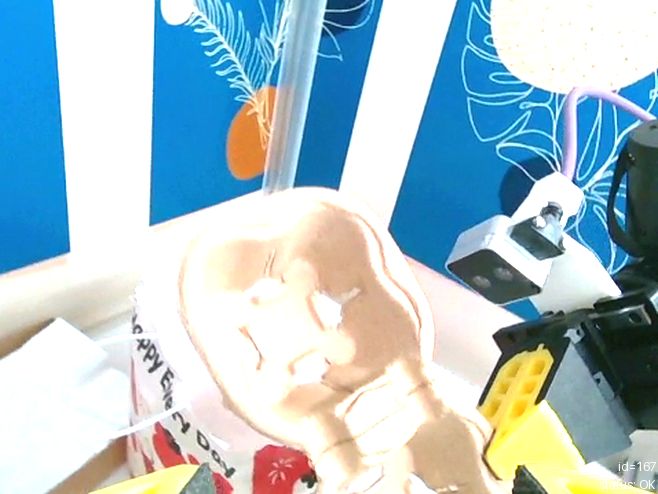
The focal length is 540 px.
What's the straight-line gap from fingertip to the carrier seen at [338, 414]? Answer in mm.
133 mm.
